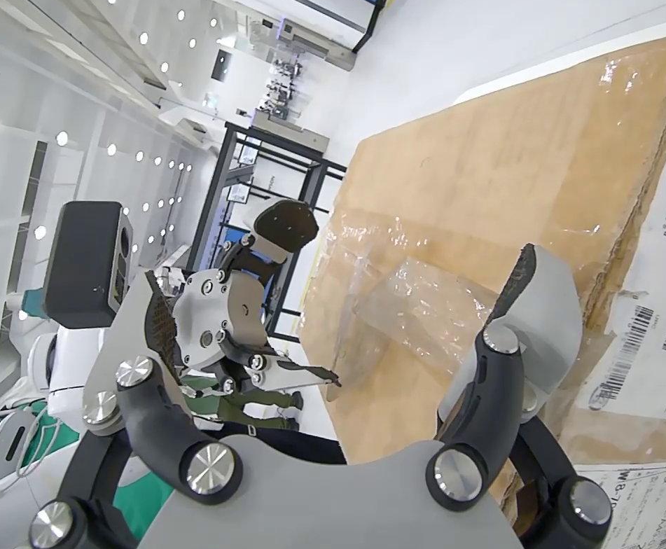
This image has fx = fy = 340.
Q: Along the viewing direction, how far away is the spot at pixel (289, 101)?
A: approx. 452.6 centimeters
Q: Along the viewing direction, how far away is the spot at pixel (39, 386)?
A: approx. 29.6 centimeters
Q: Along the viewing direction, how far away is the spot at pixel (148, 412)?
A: approx. 7.4 centimeters
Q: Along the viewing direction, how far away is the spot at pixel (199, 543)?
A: approx. 5.4 centimeters
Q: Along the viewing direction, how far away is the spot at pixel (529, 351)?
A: approx. 8.3 centimeters
